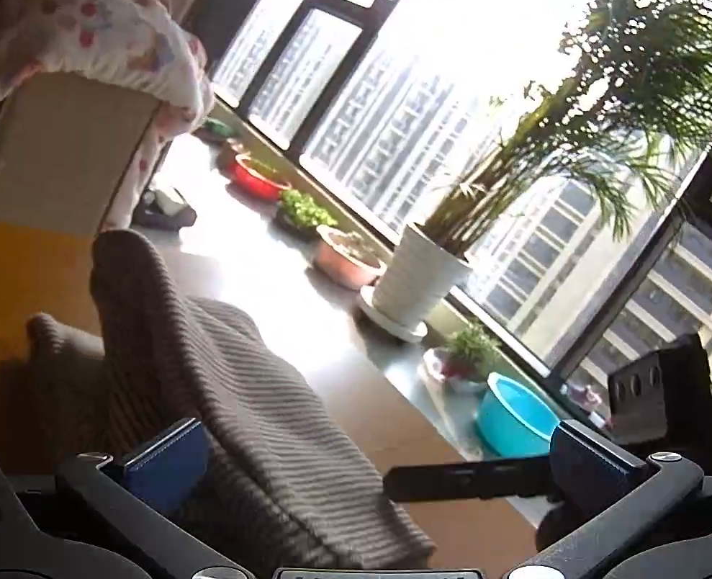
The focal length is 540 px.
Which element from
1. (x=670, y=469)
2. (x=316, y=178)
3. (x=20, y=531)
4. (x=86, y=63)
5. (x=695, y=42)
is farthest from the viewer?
(x=316, y=178)

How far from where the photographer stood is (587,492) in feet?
0.332

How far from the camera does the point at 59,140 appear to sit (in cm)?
66.8

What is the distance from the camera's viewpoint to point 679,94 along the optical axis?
167.2 cm

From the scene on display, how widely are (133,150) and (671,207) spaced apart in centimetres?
193.4

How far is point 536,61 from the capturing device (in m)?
2.188

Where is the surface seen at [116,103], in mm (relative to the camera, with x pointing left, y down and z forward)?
(346, -267, 690)

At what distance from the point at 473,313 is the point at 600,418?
708 millimetres

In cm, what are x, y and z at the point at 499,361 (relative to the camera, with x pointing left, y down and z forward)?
(-57.4, 28.8, 210.4)

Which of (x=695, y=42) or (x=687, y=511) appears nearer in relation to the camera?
(x=687, y=511)

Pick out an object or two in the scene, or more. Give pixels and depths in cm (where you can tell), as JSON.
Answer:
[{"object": "turquoise basin", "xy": [511, 416], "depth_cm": 174.1}, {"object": "potted palm", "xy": [577, 122], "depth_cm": 189.5}, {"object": "striped garment", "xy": [246, 395]}]

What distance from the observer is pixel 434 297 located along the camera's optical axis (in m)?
2.117

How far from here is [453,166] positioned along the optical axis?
2592 mm

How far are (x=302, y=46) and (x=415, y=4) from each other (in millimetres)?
908

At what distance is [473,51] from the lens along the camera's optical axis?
2.461 meters

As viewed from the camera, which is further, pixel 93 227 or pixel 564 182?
pixel 564 182

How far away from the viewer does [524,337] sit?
2.271 metres

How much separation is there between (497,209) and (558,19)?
100.2 centimetres
